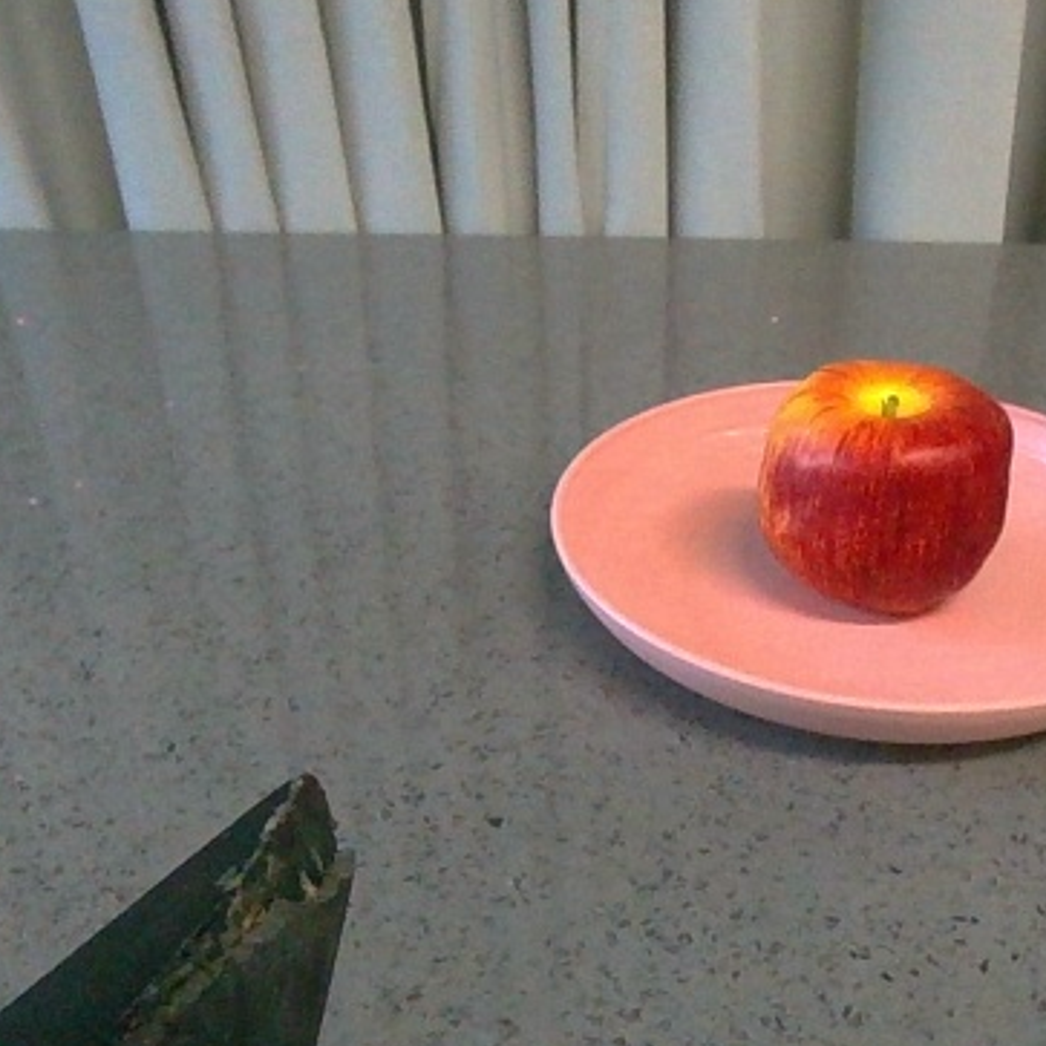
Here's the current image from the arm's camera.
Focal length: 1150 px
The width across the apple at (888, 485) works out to 66mm.
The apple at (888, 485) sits 297mm from the camera.
